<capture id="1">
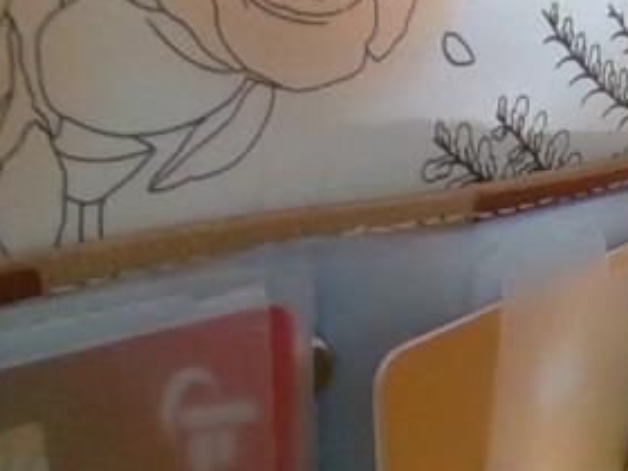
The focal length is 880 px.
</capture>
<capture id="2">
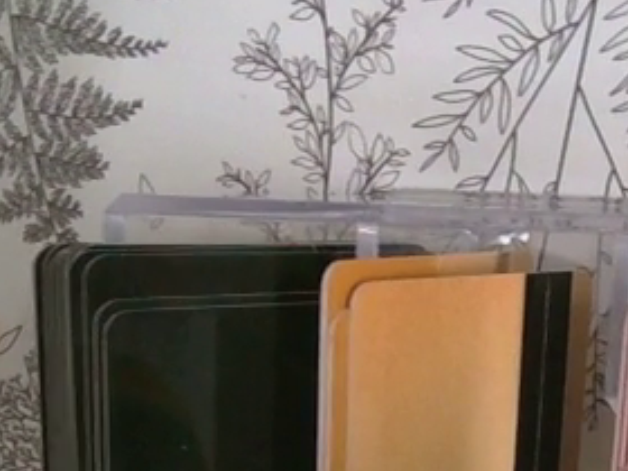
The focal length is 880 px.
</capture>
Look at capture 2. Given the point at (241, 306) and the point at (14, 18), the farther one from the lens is the point at (14, 18).
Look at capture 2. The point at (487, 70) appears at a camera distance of one hundred sixty-five millimetres.
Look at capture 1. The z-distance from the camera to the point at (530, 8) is ninety-five millimetres.
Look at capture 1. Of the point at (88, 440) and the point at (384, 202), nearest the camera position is the point at (88, 440).
